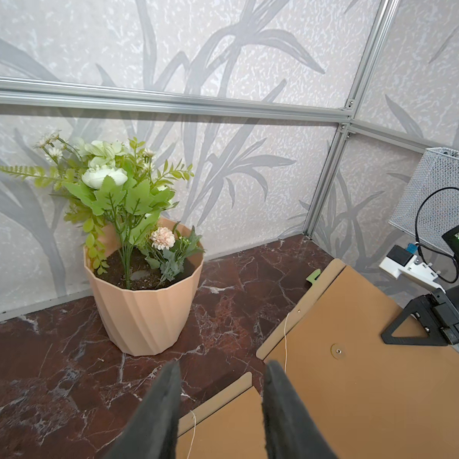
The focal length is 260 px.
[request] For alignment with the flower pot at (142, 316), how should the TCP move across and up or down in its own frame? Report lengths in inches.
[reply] left by 4.7in, down by 8.0in
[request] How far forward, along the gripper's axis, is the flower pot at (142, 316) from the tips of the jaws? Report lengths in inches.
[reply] 9.1in
